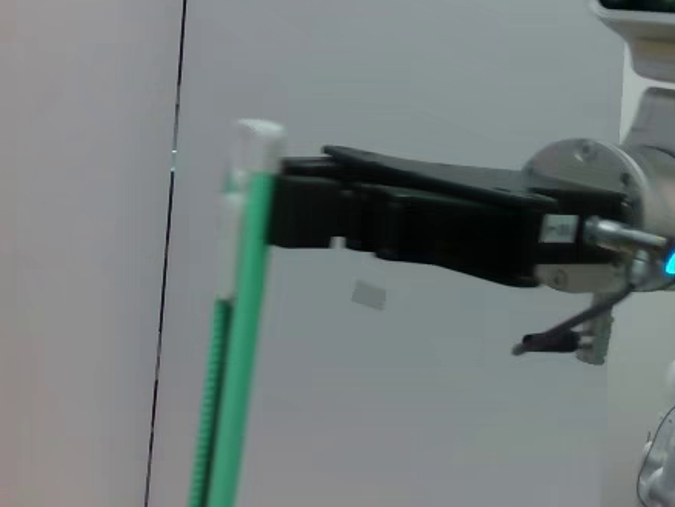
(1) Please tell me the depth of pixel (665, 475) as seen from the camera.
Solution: 1.881 metres.
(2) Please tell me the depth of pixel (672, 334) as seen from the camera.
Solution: 2.436 metres.
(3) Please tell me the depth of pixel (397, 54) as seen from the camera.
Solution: 0.841 metres.
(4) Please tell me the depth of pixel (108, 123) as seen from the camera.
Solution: 0.776 metres.
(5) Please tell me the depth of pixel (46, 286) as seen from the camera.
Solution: 0.704 metres.
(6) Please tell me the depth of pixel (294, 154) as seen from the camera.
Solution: 0.861 metres.
